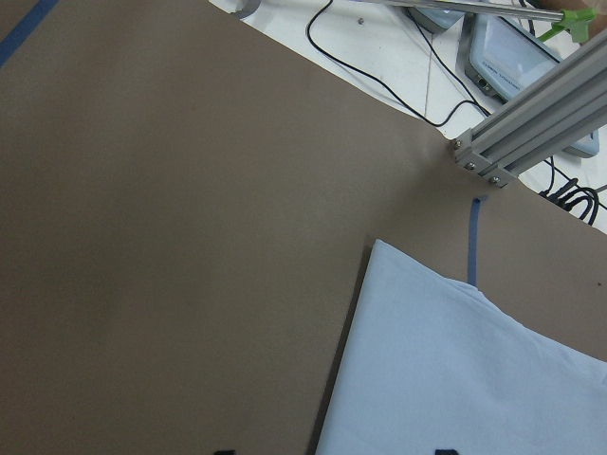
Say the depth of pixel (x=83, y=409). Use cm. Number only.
22.8
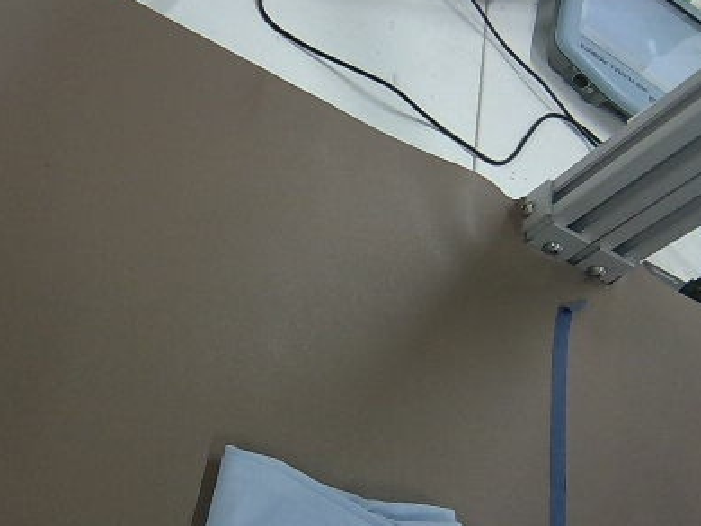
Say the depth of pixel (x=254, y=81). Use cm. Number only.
43.5
